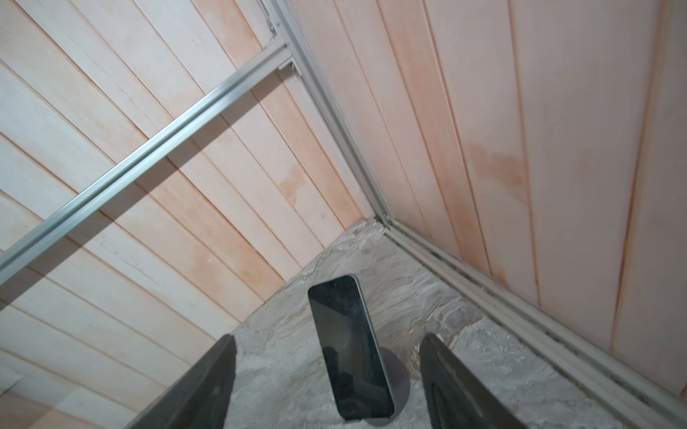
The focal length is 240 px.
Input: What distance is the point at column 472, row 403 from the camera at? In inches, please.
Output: 2.4 inches
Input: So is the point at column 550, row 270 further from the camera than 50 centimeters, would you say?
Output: nope
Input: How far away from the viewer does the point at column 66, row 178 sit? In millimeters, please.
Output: 375 millimeters
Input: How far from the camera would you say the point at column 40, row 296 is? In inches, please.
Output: 16.5 inches
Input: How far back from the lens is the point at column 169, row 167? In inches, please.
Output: 16.8 inches
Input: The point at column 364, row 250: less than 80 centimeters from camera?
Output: yep
